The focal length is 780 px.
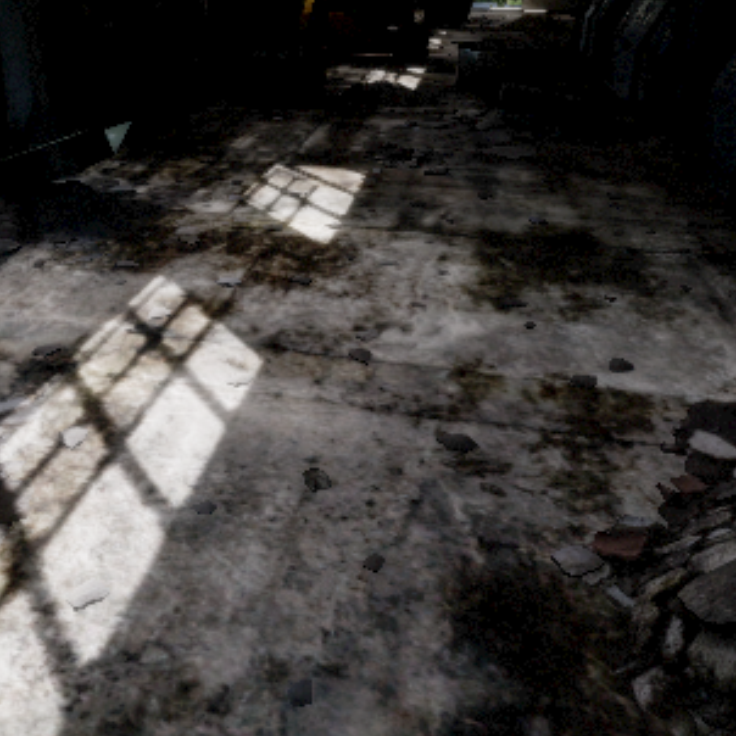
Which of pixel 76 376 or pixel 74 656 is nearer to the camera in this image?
pixel 74 656

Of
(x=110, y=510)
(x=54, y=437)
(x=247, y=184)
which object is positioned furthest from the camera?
(x=247, y=184)

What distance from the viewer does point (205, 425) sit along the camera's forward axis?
438 centimetres

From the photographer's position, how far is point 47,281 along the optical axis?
19.8ft

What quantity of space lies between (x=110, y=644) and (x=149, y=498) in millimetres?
875

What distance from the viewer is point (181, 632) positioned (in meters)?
3.12

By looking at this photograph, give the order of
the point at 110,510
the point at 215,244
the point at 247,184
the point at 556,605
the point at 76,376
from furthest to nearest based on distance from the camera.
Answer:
the point at 247,184 → the point at 215,244 → the point at 76,376 → the point at 110,510 → the point at 556,605

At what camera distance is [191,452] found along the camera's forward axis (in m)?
4.15

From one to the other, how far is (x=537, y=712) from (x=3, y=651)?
196 centimetres

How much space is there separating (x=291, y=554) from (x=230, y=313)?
2.57 m

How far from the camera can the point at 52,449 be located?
408 cm

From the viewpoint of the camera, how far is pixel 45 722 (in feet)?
8.95

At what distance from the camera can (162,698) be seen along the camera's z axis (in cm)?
286

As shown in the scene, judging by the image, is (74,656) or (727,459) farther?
(727,459)

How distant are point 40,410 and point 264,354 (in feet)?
4.83

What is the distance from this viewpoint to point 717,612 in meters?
3.14

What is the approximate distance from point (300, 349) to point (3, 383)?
6.26 ft

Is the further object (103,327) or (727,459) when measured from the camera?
(103,327)

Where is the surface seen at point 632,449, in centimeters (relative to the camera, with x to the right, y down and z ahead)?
(139, 40, 448)

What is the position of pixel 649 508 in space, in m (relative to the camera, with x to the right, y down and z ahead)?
(1.32, 0.64, 4.05)

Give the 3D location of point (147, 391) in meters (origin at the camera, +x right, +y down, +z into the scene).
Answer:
(-1.36, 0.12, 4.66)

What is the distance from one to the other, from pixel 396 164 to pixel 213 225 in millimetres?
3342

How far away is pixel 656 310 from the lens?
618cm
